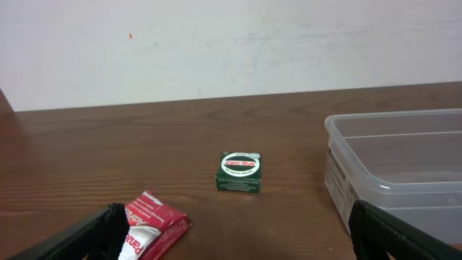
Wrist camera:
- If I rotate the picture 90 degrees clockwise, is the gripper above or below the red ActiFast packet at (159, 224)?
Options: above | below
- below
- Looking at a transparency of this image from the side where it reads correctly, is the container at (393, 168) to the left or right?
Options: left | right
- right
- After exchanging the two side halves of this picture, would the left half contain the red ActiFast packet at (159, 224)?
Options: no | yes
- no
- One statement says the container at (393, 168) is right of the image centre; another says it is left. Which should be rejected, the first or the second?
Options: the second | the first
- the second
